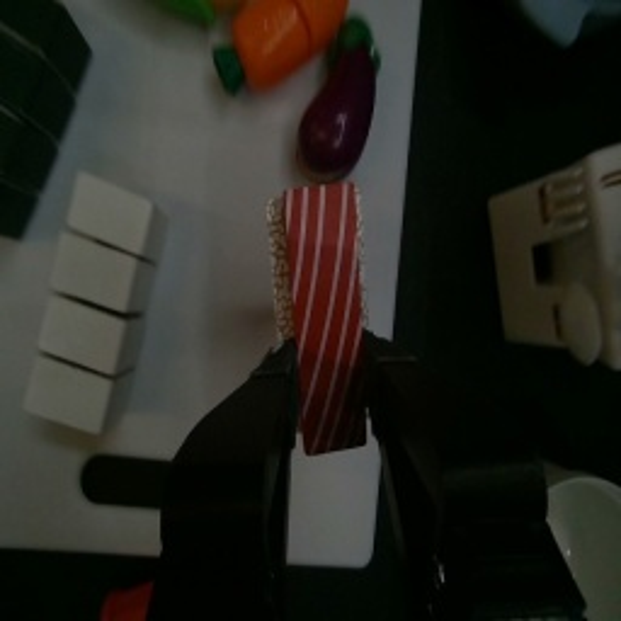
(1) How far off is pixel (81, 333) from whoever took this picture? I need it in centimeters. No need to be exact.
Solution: 18 centimeters or so.
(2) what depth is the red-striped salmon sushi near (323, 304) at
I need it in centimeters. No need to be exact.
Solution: I'd estimate 12 centimeters.
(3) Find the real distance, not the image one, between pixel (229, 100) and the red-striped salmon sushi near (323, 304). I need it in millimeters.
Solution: approx 155 millimeters
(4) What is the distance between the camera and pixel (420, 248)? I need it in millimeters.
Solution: 255 millimeters or so.
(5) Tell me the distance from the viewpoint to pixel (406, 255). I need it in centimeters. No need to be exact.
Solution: Approximately 25 centimeters.
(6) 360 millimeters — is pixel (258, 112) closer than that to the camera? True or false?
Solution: true
